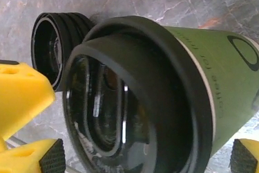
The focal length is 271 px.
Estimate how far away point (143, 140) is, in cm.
10.4
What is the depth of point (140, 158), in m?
0.11
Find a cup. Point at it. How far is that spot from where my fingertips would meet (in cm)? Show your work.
Where the fingertips would meet: at (147, 150), depth: about 9.3 cm
Cup: at (157, 106), depth: about 9.8 cm
Forward = object depth - fingertip depth = 9.8 - 9.3 = 0.5 cm
Right of the fingertips: about 0.4 cm
Down from the fingertips: about -1.4 cm
Straight-line distance = sqrt(forward^2 + right^2 + down^2) = sqrt(0.5^2 + 0.4^2 + (-1.4)^2) = 1.5 cm
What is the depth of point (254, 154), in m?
0.08
